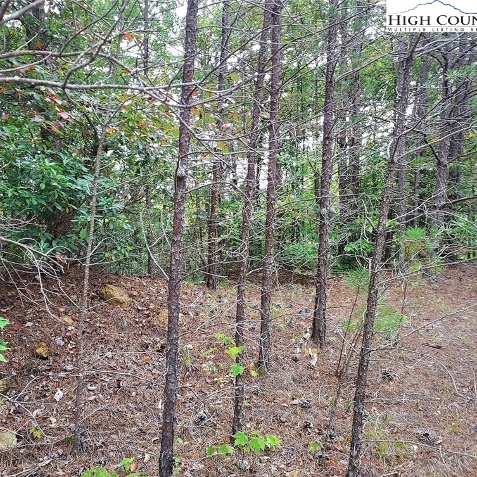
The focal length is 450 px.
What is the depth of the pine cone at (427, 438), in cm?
280.0
